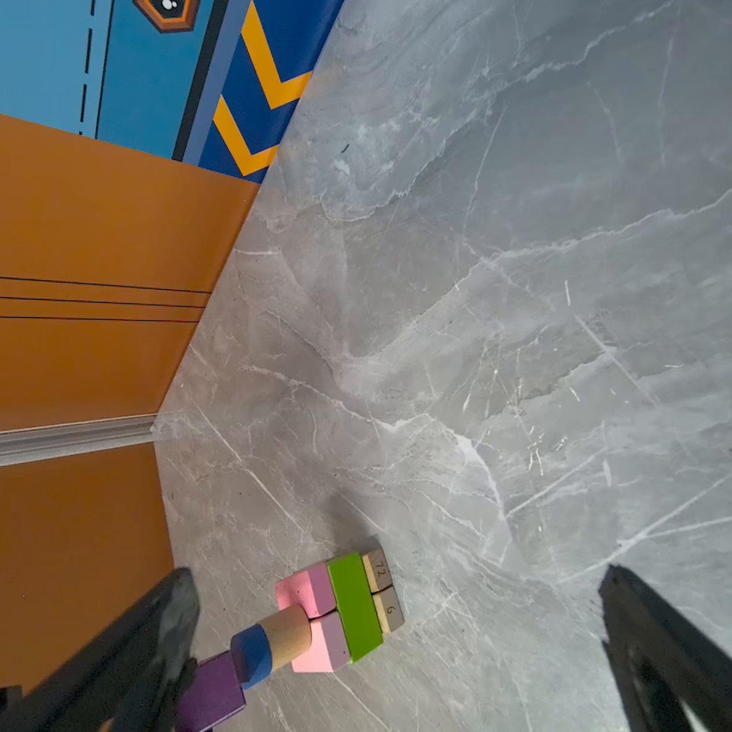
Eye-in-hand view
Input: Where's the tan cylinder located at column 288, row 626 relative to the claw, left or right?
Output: left
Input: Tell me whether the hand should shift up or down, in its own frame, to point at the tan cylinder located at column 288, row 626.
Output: down
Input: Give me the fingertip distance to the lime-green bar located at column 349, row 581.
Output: 0.232 metres
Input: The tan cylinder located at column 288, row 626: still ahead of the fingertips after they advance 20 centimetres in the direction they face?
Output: no
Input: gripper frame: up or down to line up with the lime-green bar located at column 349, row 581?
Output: down
